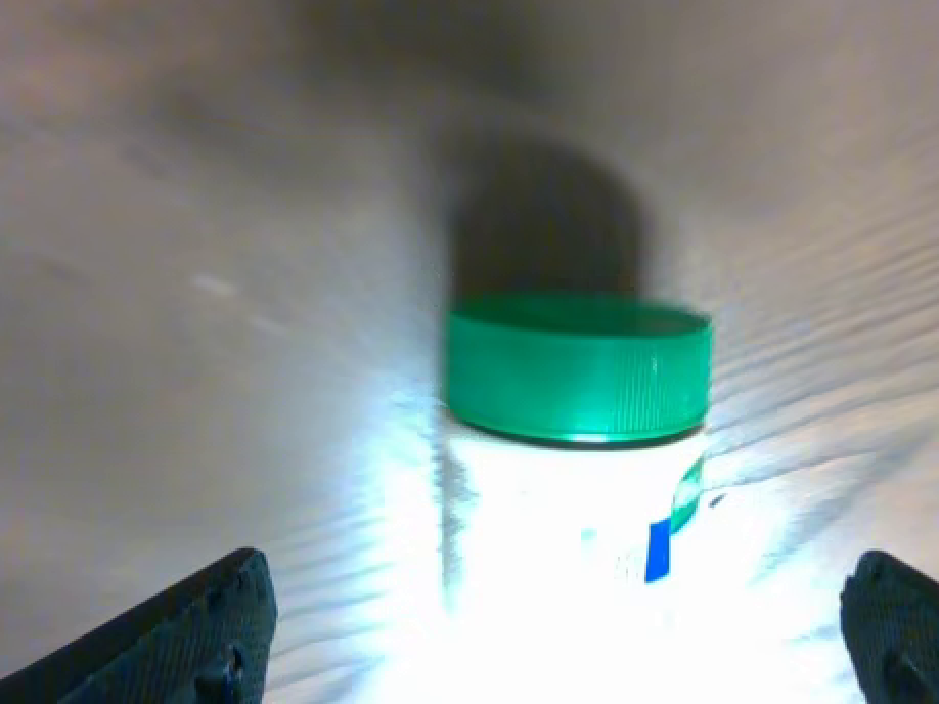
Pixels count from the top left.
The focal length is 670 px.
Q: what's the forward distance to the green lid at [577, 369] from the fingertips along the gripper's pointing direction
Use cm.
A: 4.8 centimeters along the approach axis.
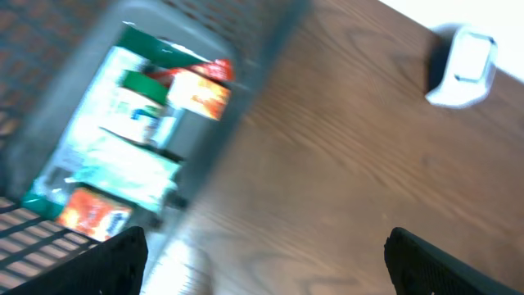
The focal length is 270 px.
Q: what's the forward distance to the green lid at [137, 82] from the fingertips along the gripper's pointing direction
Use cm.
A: 27.7 centimeters along the approach axis.
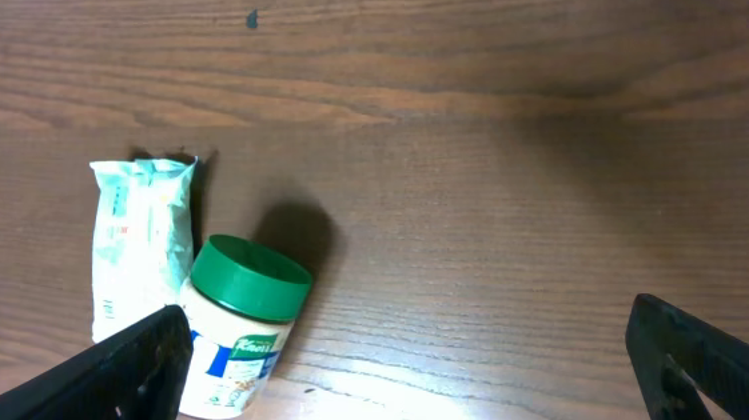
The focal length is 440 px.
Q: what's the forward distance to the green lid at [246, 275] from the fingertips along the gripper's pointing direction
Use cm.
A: 11.2 centimeters along the approach axis.
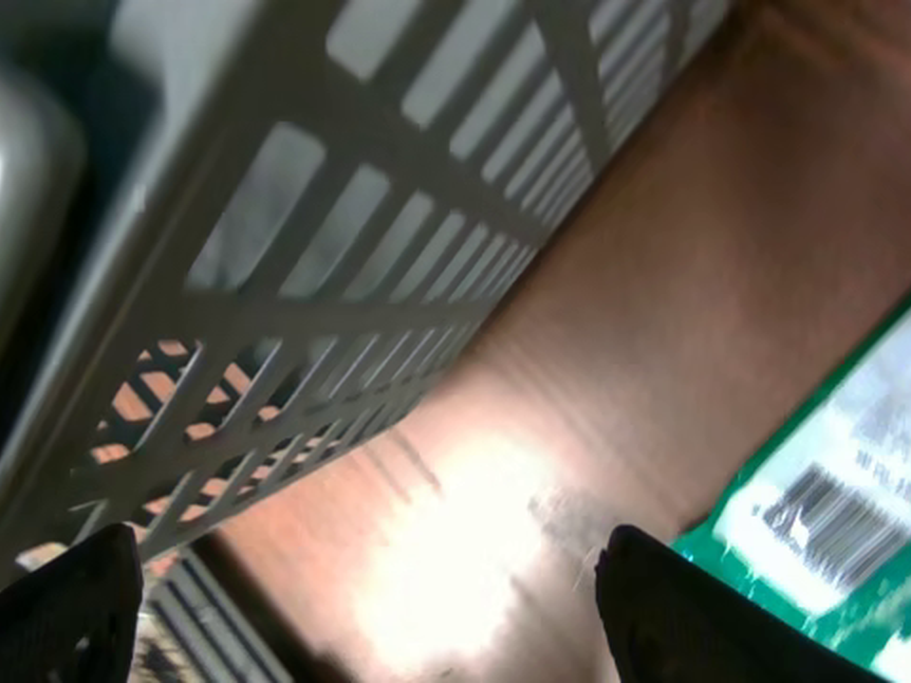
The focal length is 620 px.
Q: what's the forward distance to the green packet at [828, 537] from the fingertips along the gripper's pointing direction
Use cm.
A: 10.5 centimeters along the approach axis.
